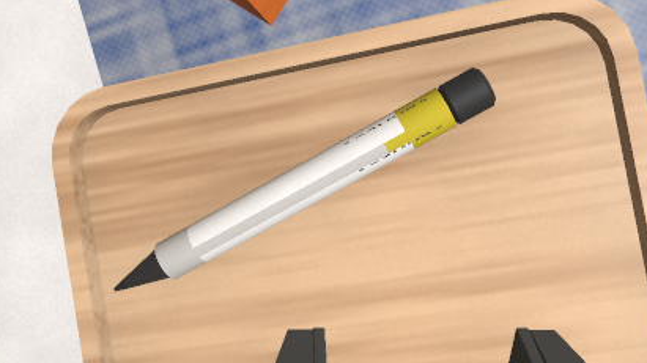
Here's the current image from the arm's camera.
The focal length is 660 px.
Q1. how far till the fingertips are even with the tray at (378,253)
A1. approximately 5.0 centimetres

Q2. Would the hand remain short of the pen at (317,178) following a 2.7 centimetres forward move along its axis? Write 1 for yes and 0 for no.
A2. 1

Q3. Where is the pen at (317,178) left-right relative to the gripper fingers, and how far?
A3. left by 1.5 centimetres

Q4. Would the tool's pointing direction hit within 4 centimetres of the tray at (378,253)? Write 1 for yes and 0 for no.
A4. 1

